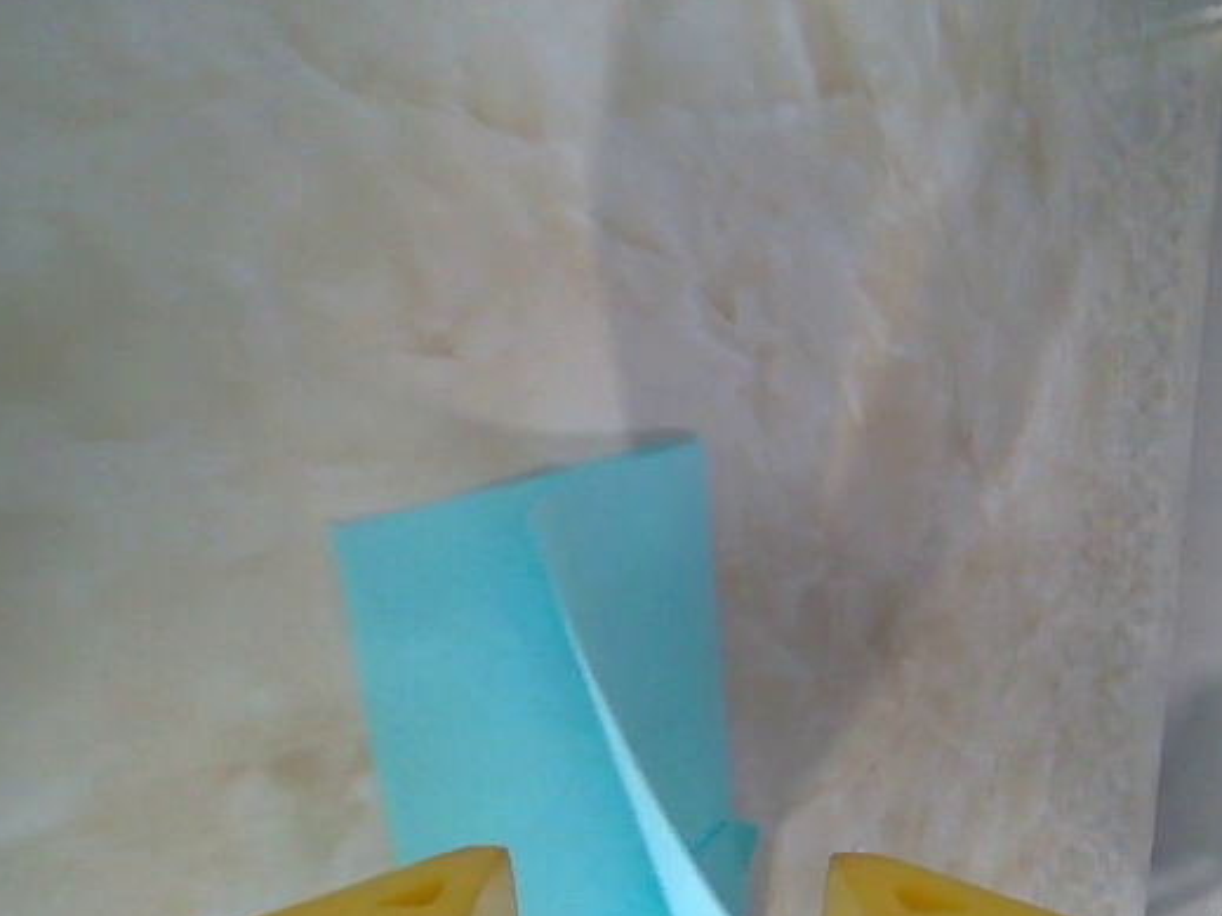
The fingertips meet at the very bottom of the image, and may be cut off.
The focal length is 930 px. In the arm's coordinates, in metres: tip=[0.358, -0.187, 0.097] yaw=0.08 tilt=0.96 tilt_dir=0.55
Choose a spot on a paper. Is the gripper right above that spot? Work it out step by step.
Paper: pixel (533, 615)
Where the gripper would land: (253, 747)
Offset right in the image ≈ 0.058 m
Offset up in the image ≈ 0.015 m
Image right, in the arm's axes = (cos(yaw), sin(yaw)) = (cos(0.08), sin(0.08)) = (0.997, 0.080)
Image up, in the arm's axes = (-sin(yaw), cos(yaw)) = (-0.080, 0.997)
Move = offset right × image right + offset up × image up = 0.058 × (0.997, 0.080) + 0.015 × (-0.080, 0.997) = (0.057, 0.020) m
New position = tip + move = (0.358, -0.187) + (0.057, 0.020) = (0.415, -0.167) m
Length of the move = √(0.057² + 0.020²) = 0.060 m
Lined up (within 0.02 m)? 0.060 ≥ 0.02, so no
